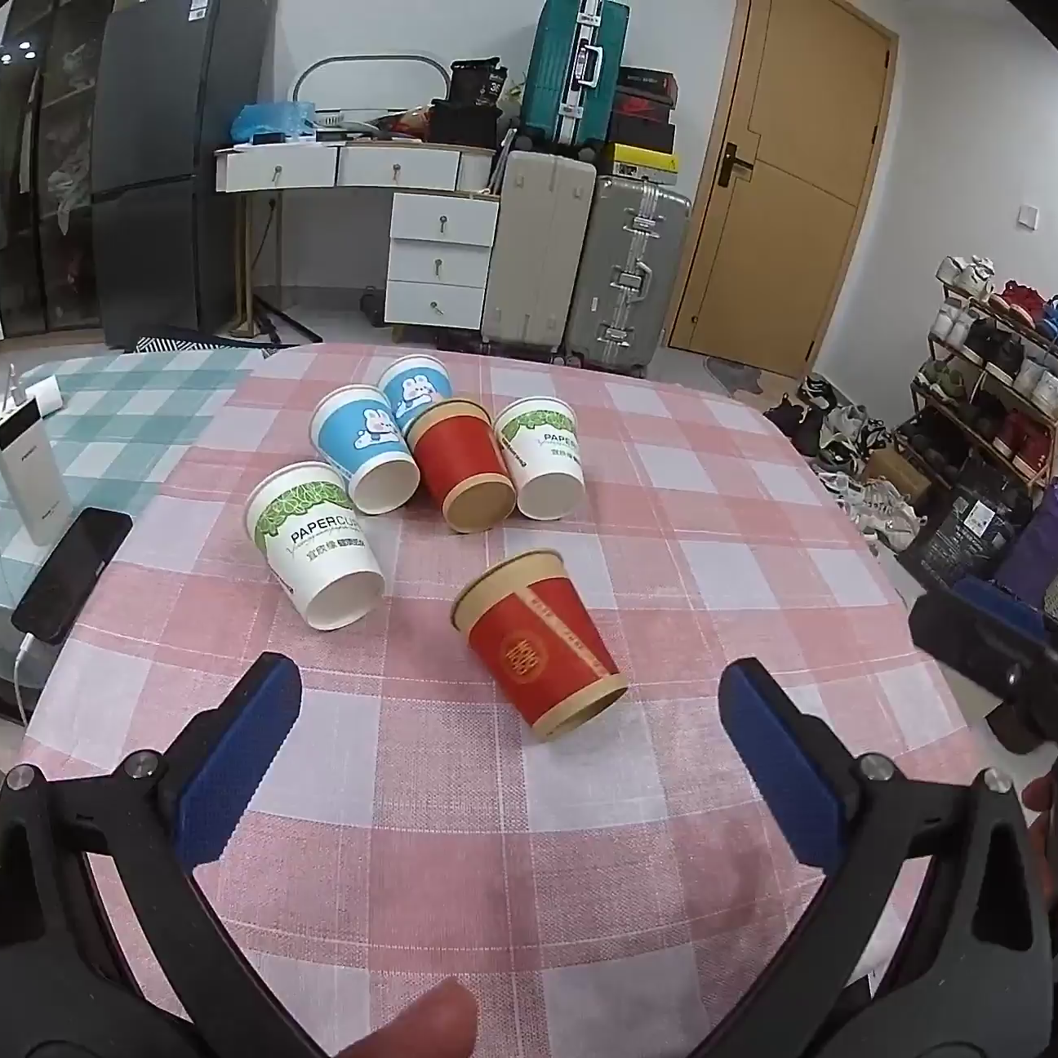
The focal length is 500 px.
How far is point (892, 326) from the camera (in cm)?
186.9
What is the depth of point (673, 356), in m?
2.23
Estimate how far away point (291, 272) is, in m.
1.88
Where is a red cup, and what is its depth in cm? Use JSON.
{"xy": [523, 617], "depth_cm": 23.9}
